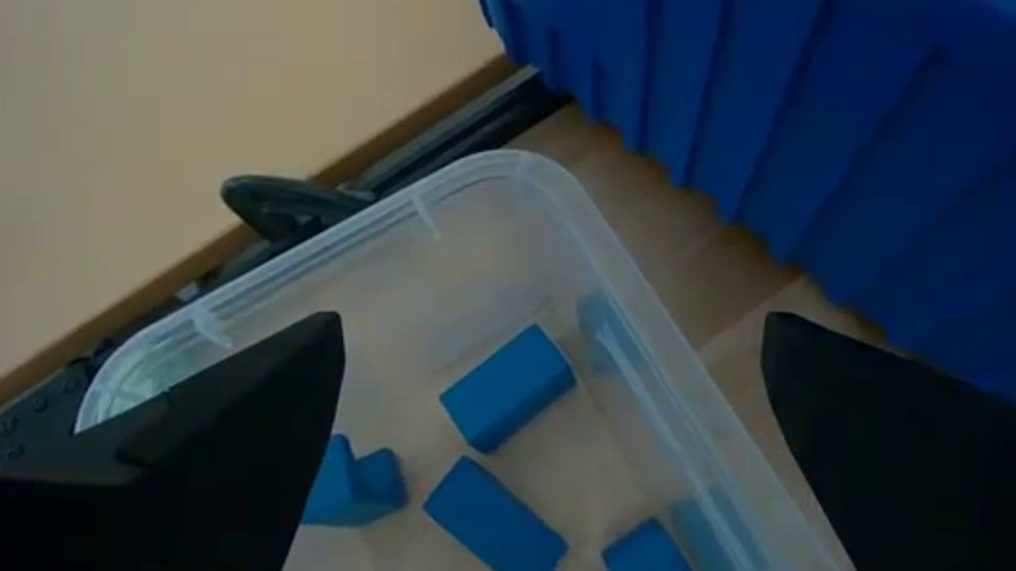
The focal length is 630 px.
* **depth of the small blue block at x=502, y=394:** 12 in
